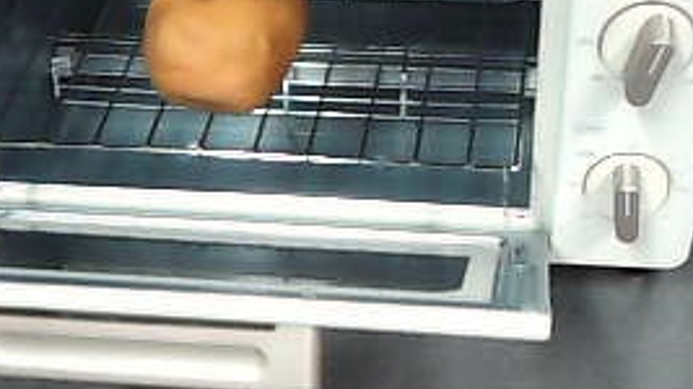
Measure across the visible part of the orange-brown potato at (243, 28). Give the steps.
Actual size ≈ 6.7 cm
Edge pixels: (146, 28), (304, 28)
Size in the image = 304 - 146 = 158 px
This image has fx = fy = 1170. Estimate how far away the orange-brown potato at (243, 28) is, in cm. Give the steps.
Depth = focal length × actual size / size in the image = 1170 × 6.7 / 158 = 49.6 cm
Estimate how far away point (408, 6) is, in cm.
65.3
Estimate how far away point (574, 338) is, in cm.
54.7
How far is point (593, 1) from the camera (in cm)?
43.8
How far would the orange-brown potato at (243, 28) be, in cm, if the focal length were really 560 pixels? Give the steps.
Depth = focal length × actual size / size in the image = 560 × 6.7 / 158 = 23.7 cm
